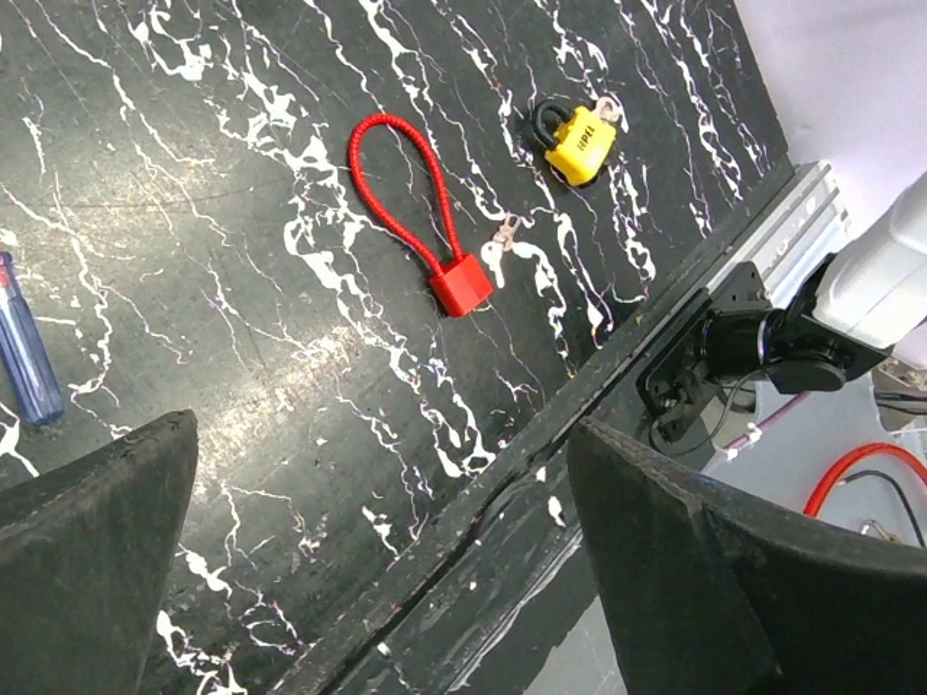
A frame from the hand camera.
Q1. Quick one: depth of the blue-handled screwdriver at column 12, row 326?
A1. 28.9 centimetres

Q2. How far should you strafe to line up with the blue-handled screwdriver at column 12, row 326?
A2. left: 17.3 centimetres

